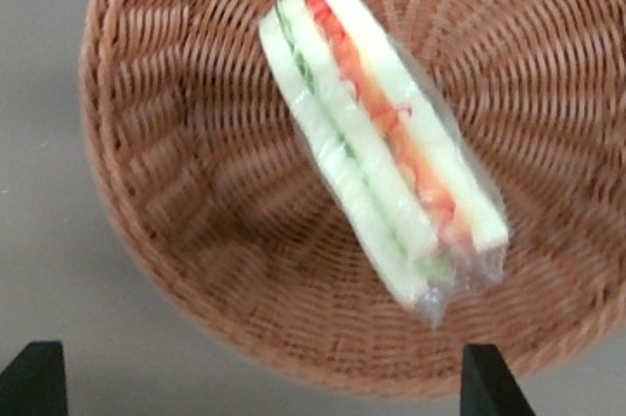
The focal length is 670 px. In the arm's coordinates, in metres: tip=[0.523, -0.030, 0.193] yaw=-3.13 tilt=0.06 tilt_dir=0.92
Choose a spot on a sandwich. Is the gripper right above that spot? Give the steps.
Sandwich: pixel (384, 149)
Spot straight below the gripper: (306, 163)
Error right in the picture ≈ 0.034 m
Error up in the picture ≈ 0.027 m
Picture right, in the arm's axes = (cos(yaw), sin(yaw)) = (cos(-3.13), sin(-3.13)) = (-1.000, -0.012)
Picture up, in the arm's axes = (-sin(yaw), cos(yaw)) = (0.012, -1.000)
Move = error right × picture right + error up × picture up = 0.034 × (-1.000, -0.012) + 0.027 × (0.012, -1.000) = (-0.034, -0.027) m
Target = tip + move = (0.523, -0.030) + (-0.034, -0.027) = (0.489, -0.057) m
Distance to move = √((-0.034)² + (-0.027)²) = 0.043 m
Lined up (within 0.02 m)? 0.043 ≥ 0.02, so no
